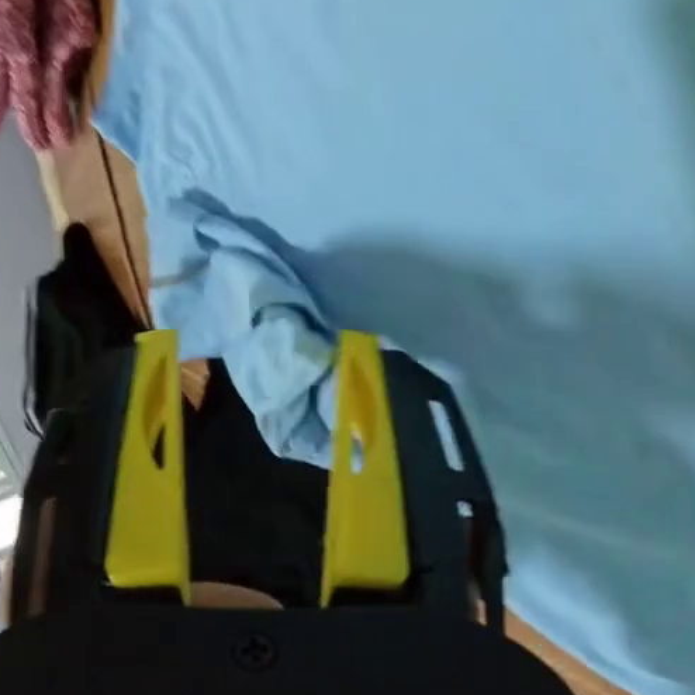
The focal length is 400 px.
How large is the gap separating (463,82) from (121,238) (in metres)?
0.523

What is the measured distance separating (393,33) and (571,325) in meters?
0.130

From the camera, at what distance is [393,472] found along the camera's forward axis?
8.4cm

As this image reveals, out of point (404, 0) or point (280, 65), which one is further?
point (280, 65)

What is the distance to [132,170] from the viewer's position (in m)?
0.391

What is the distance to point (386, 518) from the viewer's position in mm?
75

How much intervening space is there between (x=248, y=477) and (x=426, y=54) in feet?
1.171

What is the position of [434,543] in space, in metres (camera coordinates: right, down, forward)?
(0.018, 0.037, 0.072)

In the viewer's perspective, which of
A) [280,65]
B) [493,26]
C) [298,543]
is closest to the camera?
[493,26]

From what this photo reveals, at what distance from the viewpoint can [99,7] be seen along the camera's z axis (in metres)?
0.309

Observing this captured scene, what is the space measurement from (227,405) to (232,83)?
11.13 inches

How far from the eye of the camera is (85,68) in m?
0.384

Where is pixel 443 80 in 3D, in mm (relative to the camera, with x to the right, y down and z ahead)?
(41, -98, 129)

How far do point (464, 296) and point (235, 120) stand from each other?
0.183 metres

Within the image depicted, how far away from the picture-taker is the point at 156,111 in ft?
0.935

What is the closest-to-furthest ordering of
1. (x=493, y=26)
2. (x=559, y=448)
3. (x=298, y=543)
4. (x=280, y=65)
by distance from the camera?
(x=493, y=26) → (x=559, y=448) → (x=280, y=65) → (x=298, y=543)

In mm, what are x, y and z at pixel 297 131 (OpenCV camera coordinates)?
(-22, -116, 194)

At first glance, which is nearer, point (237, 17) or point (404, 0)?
point (404, 0)

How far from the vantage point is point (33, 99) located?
0.353m

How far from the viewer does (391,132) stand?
15.6 cm

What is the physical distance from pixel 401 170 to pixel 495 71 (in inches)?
2.29

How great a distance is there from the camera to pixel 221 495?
36.6 cm
